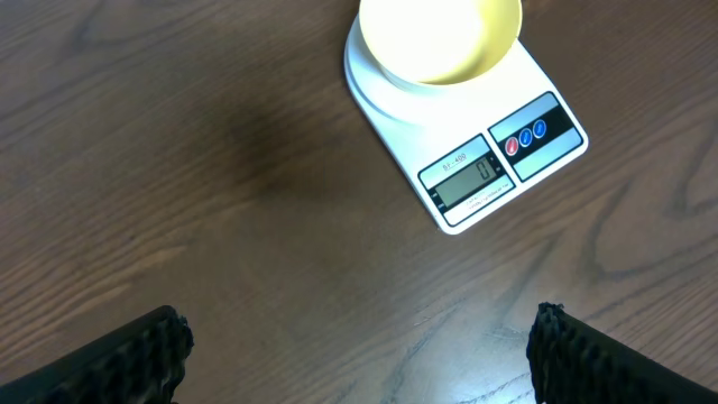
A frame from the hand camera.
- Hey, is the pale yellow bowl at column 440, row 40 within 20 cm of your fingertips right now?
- Nope
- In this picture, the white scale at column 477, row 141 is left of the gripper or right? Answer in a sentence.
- Relative to my fingers, the white scale at column 477, row 141 is on my right.
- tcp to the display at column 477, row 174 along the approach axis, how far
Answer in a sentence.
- Depth-wise, along the approach, the display at column 477, row 174 lies in front of the fingers by 21.8 cm.
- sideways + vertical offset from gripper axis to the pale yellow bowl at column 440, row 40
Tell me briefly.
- The gripper should go 6.6 cm right and 5.9 cm up.
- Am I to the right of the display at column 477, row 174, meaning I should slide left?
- Nope
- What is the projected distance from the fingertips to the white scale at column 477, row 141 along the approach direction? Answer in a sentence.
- The forward offset of the white scale at column 477, row 141 from the gripper's fingertips along the approach axis is 23.3 cm.
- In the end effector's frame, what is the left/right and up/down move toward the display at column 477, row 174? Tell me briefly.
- It's 9.8 cm right and 4.3 cm down.
